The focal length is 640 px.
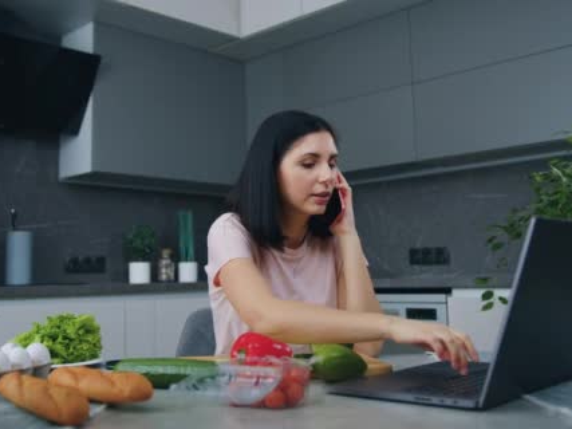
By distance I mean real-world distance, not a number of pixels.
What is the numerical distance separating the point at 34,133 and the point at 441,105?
2.07 meters

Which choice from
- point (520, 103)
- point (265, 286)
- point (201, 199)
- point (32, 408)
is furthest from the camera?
point (201, 199)

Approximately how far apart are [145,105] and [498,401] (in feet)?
9.57

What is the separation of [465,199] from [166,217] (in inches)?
67.6

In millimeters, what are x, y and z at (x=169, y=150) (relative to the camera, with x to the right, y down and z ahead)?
(-631, -344, 3452)

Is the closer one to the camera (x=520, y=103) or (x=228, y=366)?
(x=228, y=366)

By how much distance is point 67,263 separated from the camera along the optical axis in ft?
11.1

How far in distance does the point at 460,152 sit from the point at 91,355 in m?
2.31

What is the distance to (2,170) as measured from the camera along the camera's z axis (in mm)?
3184

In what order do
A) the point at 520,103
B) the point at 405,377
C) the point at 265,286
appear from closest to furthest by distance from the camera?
the point at 405,377
the point at 265,286
the point at 520,103

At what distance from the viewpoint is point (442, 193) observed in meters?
3.47

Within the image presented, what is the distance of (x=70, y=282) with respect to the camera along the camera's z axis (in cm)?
337

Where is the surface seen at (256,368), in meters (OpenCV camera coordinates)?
(-0.03, 0.18, 0.73)

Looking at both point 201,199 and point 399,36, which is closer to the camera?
point 399,36

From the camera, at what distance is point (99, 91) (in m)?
3.19

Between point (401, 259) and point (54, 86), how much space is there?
2.04 meters

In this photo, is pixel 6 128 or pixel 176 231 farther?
pixel 176 231

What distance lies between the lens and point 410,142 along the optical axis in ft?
10.5

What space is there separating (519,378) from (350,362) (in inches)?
9.3

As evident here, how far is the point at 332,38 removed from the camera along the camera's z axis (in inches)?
140

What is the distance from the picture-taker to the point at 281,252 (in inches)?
66.9

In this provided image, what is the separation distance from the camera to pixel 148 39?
11.2 ft

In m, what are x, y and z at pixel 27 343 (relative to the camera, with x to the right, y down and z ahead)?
(-0.43, 0.22, 1.07)
